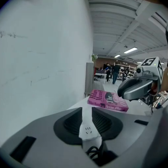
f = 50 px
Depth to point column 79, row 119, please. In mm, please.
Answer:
Its depth is about 96 mm.
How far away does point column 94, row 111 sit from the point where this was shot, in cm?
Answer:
Close to 9.5 cm.
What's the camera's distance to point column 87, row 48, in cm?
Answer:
Roughly 81.3 cm from the viewpoint.
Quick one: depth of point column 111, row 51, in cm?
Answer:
Around 321.0 cm.
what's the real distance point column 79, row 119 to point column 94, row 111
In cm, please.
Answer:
3.8 cm or so.
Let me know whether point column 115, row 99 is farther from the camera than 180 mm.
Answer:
Yep.
